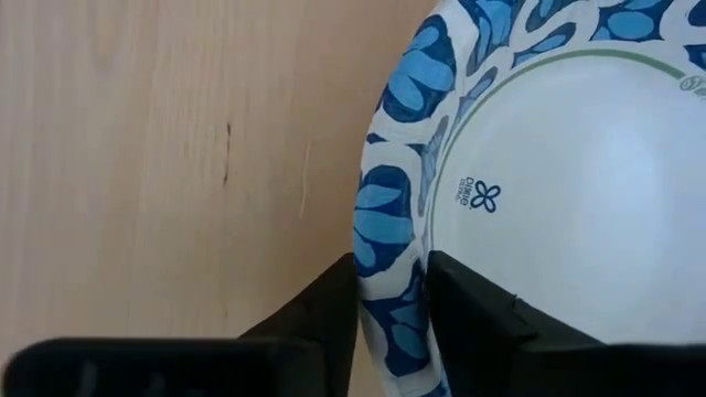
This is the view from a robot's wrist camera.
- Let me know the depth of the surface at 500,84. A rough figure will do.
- Depth: 12cm.
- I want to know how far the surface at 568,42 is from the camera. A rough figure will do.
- 12cm.
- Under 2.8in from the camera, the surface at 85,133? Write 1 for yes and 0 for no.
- 0
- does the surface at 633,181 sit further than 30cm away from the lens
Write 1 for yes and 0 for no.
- 0
